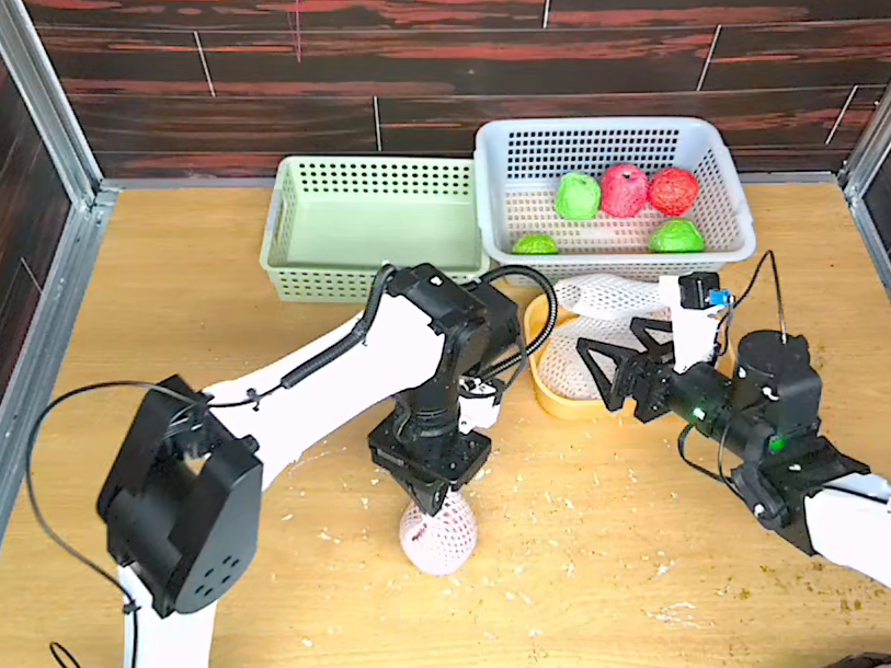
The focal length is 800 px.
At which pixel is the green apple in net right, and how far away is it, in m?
(579, 197), 1.129 m
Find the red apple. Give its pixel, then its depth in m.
(672, 193), 1.124 m
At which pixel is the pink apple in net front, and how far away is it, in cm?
(625, 189), 112.1 cm
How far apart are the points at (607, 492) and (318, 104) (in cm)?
64.1
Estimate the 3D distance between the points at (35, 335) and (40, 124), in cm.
29.7
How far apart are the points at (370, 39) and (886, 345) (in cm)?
77.6
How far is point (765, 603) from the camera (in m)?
0.844
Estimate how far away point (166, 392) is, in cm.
50.0
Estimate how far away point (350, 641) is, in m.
0.824
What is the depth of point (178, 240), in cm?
116.8
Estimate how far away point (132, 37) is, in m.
1.049
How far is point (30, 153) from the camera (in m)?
1.129
